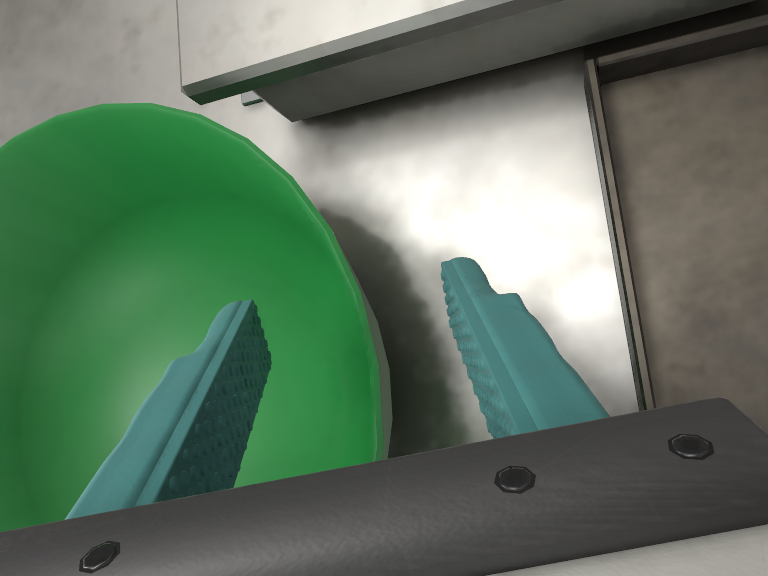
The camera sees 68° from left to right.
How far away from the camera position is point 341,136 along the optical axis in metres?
0.27

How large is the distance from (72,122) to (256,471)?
16.6cm

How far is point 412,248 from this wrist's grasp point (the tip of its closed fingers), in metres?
0.08

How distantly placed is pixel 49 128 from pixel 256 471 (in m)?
0.17

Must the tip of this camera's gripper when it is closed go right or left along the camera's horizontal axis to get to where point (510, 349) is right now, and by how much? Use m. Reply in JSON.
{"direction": "right", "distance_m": 0.036}

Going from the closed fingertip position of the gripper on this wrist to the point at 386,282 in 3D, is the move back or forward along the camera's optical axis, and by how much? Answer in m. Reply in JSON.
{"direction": "forward", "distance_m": 0.071}

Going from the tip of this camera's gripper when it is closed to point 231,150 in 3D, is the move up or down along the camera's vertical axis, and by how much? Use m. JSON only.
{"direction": "up", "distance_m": 0.055}

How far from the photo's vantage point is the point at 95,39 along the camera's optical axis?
330 millimetres

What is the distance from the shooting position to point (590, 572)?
52 mm

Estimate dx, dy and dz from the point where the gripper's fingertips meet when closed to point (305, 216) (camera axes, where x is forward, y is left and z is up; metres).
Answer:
(0.014, 0.018, 0.034)

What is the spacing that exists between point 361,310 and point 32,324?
7.73 inches

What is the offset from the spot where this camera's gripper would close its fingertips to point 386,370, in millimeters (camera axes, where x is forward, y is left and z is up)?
(9, -11, -20)

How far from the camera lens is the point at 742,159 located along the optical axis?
0.695 feet

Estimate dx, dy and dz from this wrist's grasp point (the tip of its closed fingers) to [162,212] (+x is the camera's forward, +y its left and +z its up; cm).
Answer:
(7.5, 9.2, 4.3)

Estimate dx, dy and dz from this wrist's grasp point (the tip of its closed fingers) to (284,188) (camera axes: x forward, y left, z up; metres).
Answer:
(0.000, 0.023, 0.041)

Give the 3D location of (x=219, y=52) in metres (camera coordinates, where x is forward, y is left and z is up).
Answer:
(0.213, 0.062, 0.089)

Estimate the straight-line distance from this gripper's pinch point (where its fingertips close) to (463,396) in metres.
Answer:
0.08

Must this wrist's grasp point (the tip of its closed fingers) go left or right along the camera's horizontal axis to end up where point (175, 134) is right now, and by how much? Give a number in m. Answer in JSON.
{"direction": "left", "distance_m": 0.066}

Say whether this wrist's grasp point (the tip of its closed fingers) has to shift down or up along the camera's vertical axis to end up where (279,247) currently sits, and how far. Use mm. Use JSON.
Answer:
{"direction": "up", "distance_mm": 26}

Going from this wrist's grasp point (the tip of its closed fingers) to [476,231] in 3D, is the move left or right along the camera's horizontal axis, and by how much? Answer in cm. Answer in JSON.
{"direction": "right", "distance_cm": 5.0}
